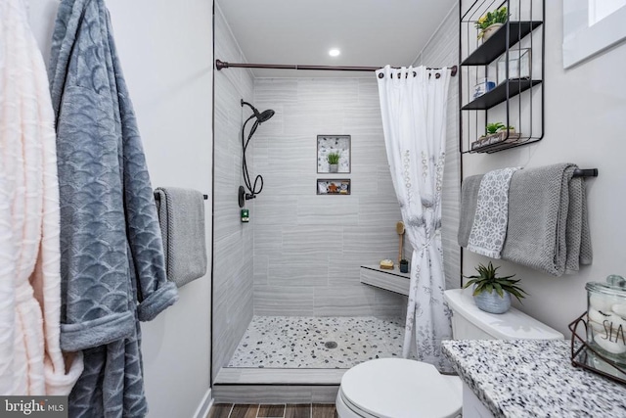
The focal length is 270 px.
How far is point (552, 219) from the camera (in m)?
0.880
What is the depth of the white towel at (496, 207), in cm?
115.2
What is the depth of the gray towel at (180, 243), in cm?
103.6
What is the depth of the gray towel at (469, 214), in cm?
135.9
